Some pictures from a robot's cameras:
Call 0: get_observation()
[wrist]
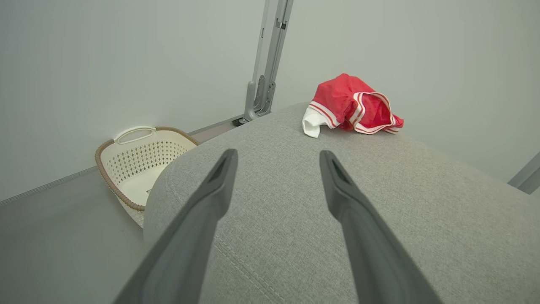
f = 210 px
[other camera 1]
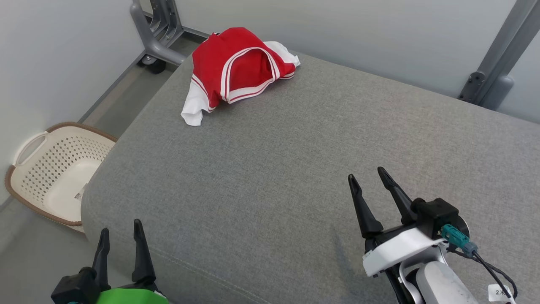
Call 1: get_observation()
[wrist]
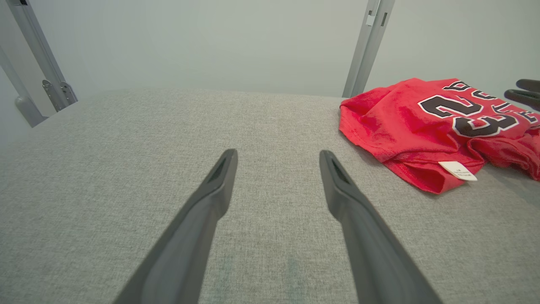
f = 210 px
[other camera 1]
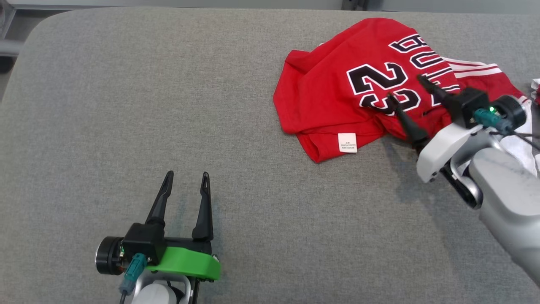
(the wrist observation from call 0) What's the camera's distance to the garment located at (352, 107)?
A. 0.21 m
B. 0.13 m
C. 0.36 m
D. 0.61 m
C. 0.36 m

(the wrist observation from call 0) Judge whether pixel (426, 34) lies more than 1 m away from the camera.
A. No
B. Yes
A. No

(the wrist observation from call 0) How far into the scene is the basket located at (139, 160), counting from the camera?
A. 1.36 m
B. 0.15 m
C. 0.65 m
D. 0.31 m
C. 0.65 m

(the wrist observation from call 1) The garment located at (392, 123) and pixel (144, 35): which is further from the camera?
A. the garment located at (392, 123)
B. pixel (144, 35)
B. pixel (144, 35)

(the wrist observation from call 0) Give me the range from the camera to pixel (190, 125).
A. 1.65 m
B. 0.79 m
B. 0.79 m

